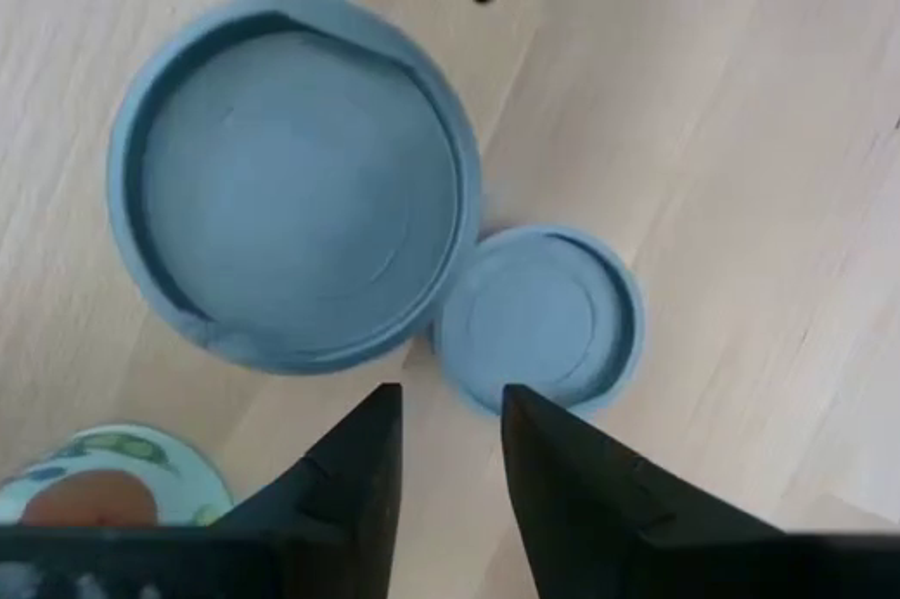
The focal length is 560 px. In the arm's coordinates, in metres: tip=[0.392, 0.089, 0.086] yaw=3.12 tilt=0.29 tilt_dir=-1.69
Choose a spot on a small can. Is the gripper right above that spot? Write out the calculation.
Small can: at (125, 476)
Going straight down, the gripper lands at: (420, 344)
Gap right in the picture ≈ -0.075 m
Gap up in the picture ≈ -0.023 m
Picture right, in the arm's axes = (cos(yaw), sin(yaw)) = (cos(3.12), sin(3.12)) = (-1.000, 0.022)
Picture up, in the arm's axes = (-sin(yaw), cos(yaw)) = (-0.022, -1.000)
Move = gap right · picture right + gap up · picture up = -0.075 · (-1.000, 0.022) + (-0.023) · (-0.022, -1.000) = (0.076, 0.021) m
New position = tip + move = (0.392, 0.089) + (0.076, 0.021) = (0.468, 0.110) m
Length of the move = √(0.076² + 0.021²) = 0.079 m
Lined up (within 0.02 m)? 0.079 ≥ 0.02, so no
